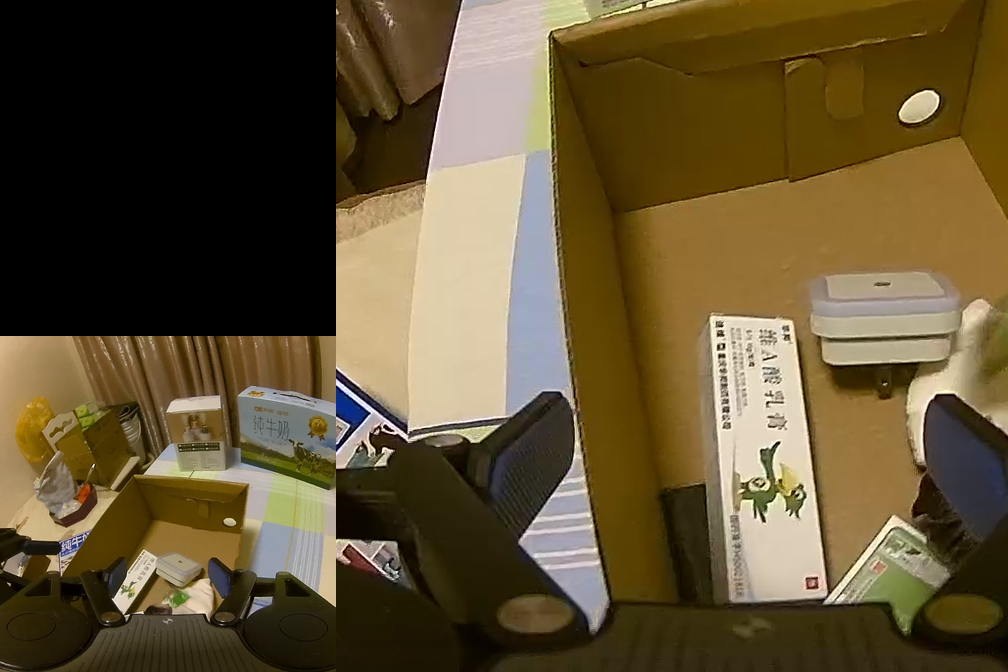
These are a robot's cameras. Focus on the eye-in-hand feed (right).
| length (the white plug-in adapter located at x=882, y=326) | 6 cm |
